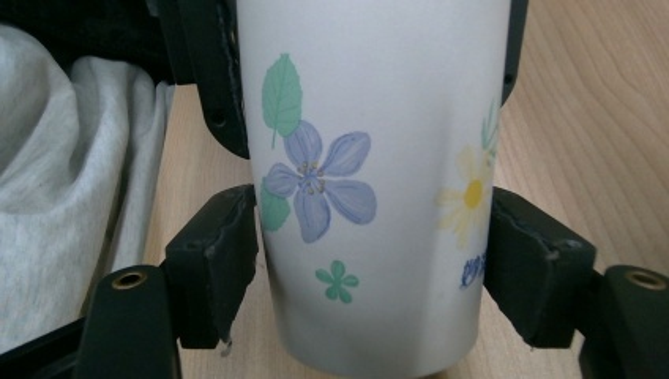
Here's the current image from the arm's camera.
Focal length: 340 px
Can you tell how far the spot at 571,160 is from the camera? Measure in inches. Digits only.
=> 6.3
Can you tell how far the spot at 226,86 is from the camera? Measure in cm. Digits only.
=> 8.9
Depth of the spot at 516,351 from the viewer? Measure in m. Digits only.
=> 0.131
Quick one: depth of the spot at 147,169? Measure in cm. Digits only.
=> 21.1
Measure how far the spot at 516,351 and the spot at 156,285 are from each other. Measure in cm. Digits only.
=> 13.2
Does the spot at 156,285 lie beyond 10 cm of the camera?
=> no
